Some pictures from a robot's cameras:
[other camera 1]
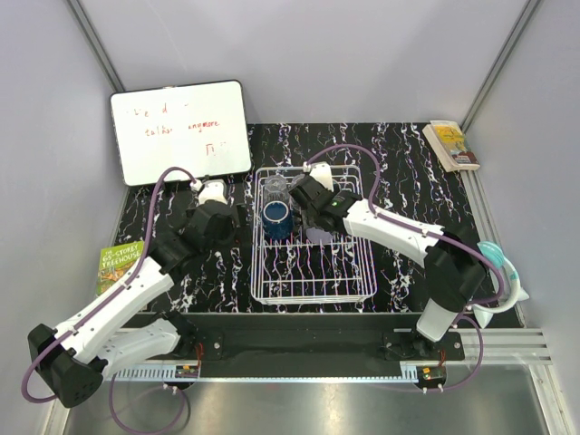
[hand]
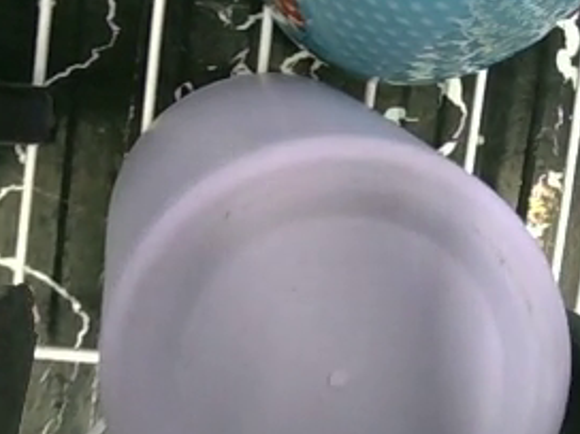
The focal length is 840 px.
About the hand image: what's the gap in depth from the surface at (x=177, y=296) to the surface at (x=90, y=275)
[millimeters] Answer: Depth difference is 151 mm.
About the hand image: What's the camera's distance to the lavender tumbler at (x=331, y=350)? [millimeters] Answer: 102 mm or so.
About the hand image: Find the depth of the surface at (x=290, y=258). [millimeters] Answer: About 101 mm from the camera.
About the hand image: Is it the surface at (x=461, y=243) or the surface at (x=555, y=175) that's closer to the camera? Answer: The surface at (x=461, y=243) sits closer.
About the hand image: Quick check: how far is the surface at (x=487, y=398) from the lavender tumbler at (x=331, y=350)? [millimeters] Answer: Looks like 21 mm.
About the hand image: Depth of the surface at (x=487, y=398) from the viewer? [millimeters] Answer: 105 mm from the camera.
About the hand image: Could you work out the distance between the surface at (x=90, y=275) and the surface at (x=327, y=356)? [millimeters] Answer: Best guess: 163 mm.
